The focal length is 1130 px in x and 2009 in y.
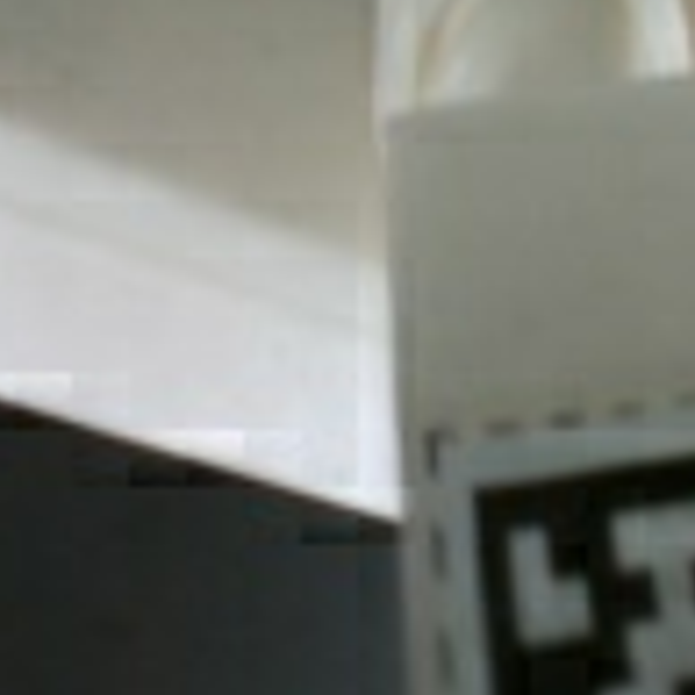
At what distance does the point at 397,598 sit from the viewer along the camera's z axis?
0.213 meters

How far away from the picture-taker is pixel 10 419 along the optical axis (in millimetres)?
196

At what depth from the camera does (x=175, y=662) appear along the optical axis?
22.8 cm

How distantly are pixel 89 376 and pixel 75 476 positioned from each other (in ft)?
0.201

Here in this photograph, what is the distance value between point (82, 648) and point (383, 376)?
107 millimetres

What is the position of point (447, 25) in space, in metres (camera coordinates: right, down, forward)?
(0.010, -0.018, 0.111)

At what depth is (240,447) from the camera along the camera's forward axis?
148mm

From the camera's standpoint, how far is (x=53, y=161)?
12.8cm

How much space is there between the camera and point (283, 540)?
0.679 ft

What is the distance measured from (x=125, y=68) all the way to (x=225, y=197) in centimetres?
1.4

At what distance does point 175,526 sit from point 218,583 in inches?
0.47

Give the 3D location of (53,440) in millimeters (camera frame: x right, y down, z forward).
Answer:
(-49, 9, 197)

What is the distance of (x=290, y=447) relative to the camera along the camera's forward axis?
14.8 cm

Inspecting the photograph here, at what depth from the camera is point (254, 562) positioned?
0.691ft

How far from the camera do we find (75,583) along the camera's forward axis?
217 millimetres

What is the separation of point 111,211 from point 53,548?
3.54 inches

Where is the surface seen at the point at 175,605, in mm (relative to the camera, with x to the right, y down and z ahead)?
(-32, 27, 219)
